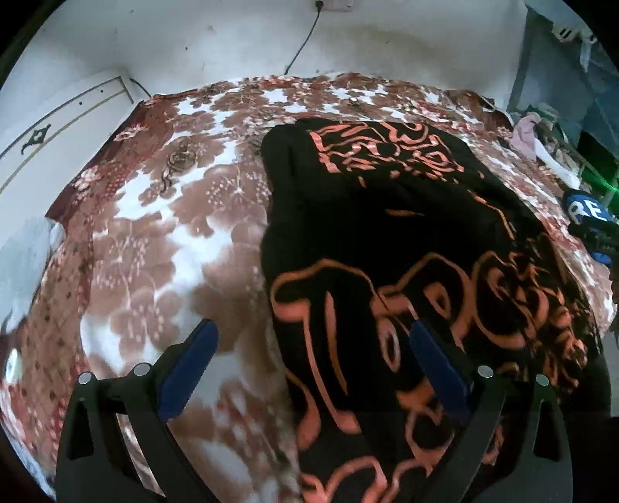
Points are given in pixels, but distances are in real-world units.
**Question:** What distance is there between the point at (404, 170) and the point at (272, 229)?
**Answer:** 202 millimetres

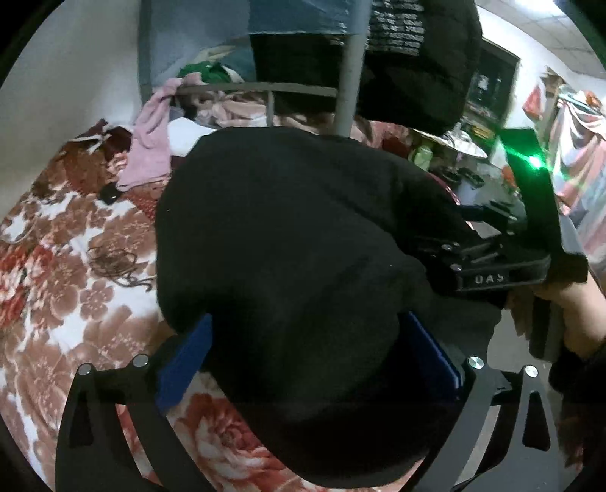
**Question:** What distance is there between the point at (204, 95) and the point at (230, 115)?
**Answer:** 188 millimetres

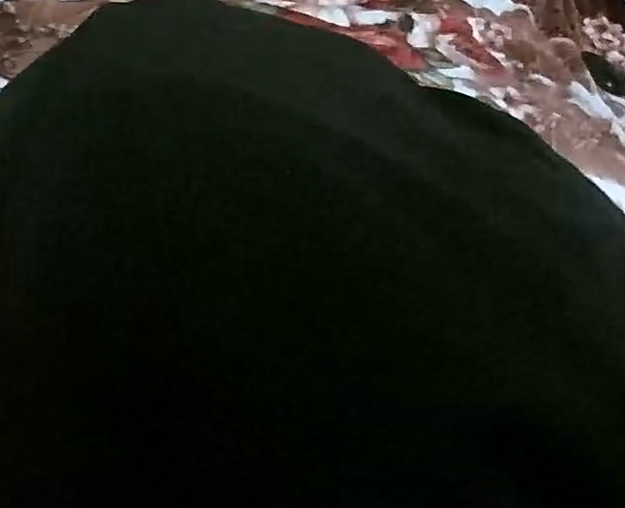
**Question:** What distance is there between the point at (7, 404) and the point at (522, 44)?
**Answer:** 731 millimetres

